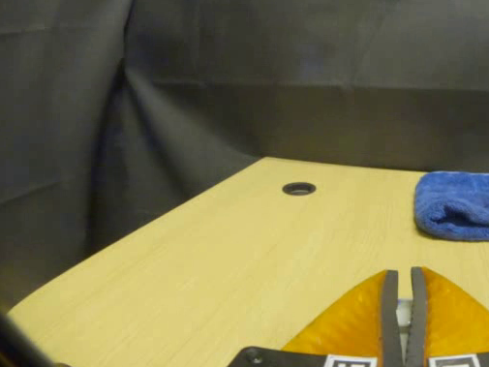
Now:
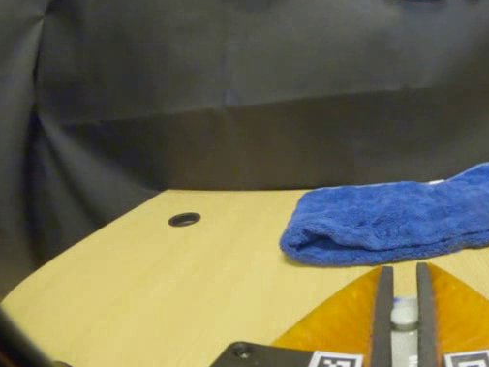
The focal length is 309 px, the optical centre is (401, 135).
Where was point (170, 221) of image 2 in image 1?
[284, 189]
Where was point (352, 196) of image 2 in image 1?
[470, 181]
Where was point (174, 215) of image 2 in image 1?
[286, 183]
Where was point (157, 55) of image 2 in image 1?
[280, 28]
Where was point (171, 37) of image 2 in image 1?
[299, 13]
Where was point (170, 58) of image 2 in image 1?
[296, 33]
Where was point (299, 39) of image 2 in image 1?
[431, 34]
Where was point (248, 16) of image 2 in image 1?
[382, 6]
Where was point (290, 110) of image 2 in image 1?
[413, 98]
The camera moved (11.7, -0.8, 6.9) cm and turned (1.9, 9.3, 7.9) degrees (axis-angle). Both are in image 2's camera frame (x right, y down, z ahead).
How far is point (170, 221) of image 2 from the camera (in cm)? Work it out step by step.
Match in image 1: (284, 189)
Lens distortion: too large to triangulate
Depth: about 39.3 cm
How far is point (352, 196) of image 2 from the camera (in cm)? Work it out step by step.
Match in image 1: (470, 181)
Lens distortion: too large to triangulate
Depth: about 44.8 cm
